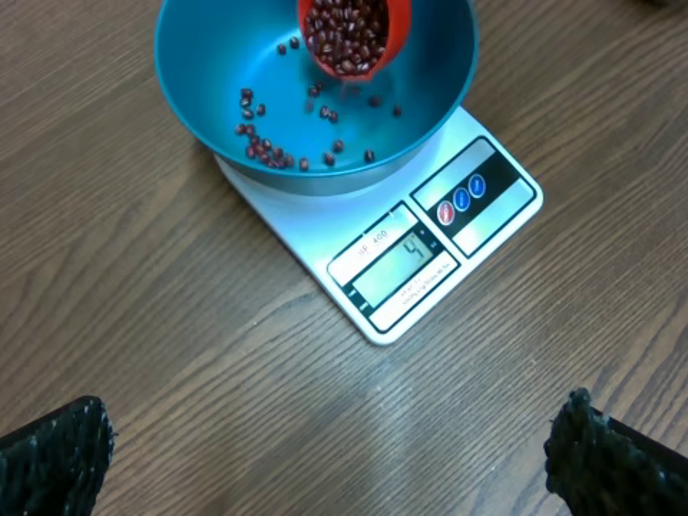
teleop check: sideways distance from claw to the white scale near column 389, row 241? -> About 31 millimeters to the right, I think.
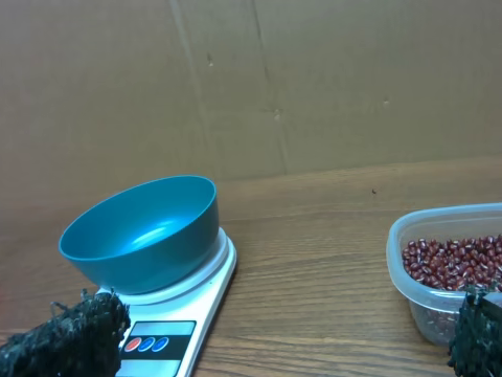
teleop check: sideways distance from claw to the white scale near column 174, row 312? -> About 121 millimeters to the left, I think.
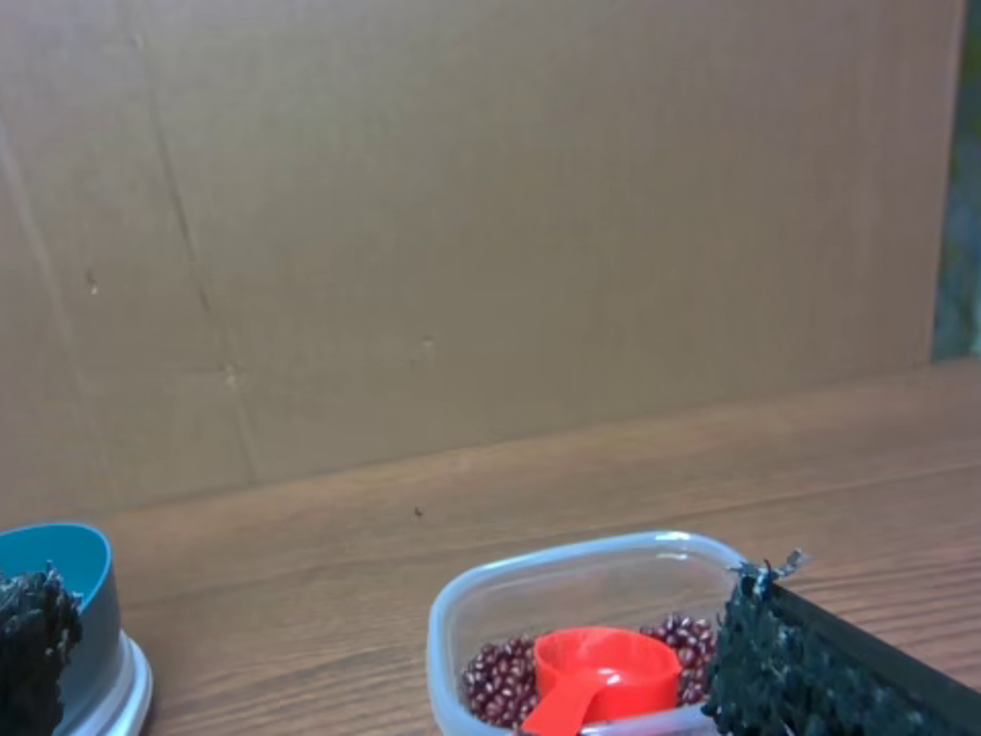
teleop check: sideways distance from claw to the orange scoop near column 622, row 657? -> About 103 millimeters to the right, I think.
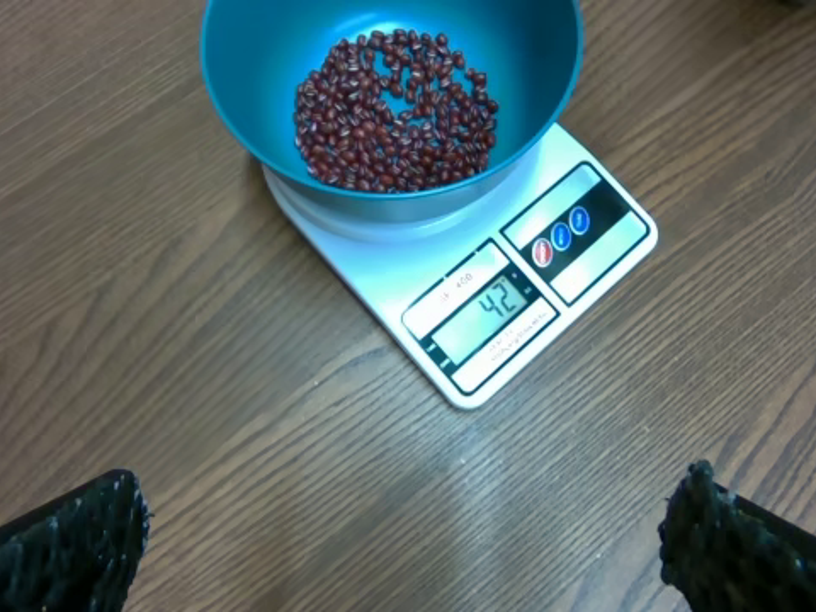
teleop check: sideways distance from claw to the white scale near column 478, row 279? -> About 33 millimeters to the right, I think.
